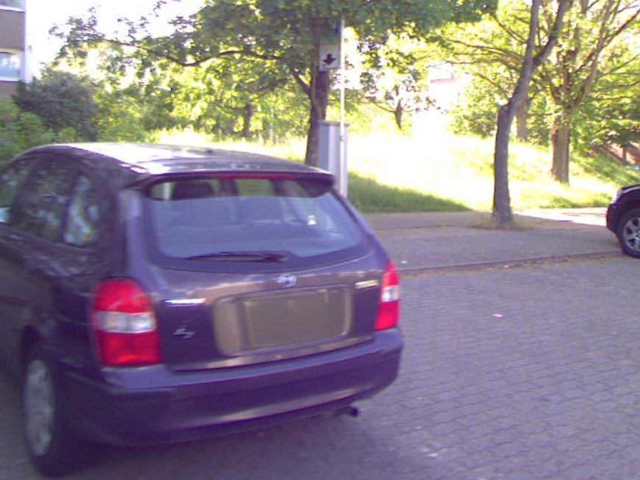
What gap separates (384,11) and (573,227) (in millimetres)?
5217

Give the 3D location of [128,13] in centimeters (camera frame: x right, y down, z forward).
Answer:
(-458, -520, 1691)

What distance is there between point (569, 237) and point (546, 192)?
8799 millimetres

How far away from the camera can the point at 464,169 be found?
22.9m

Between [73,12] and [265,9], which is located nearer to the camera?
[265,9]

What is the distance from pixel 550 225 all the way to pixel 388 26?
4.44 metres

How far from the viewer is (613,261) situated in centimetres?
973

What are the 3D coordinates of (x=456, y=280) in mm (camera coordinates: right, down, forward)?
(1463, 404, 7985)

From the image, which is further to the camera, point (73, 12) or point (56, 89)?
point (56, 89)

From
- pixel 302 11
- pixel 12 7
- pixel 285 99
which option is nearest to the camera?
pixel 302 11

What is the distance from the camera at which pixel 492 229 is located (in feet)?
40.4

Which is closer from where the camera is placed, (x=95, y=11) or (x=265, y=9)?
(x=265, y=9)

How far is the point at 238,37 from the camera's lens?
16.7m

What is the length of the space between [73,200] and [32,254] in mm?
322

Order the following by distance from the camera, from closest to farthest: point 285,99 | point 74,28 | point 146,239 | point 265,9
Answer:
1. point 146,239
2. point 265,9
3. point 74,28
4. point 285,99

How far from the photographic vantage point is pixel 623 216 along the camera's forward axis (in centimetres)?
1103

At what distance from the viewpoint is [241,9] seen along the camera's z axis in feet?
46.1

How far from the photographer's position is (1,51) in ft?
99.0

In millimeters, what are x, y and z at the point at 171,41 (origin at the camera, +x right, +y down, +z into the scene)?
(-3499, -4484, 16724)

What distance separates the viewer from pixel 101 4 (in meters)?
16.6

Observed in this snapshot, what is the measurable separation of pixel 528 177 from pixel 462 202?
664 cm

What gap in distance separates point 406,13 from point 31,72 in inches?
971

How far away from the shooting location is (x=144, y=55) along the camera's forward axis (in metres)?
18.1
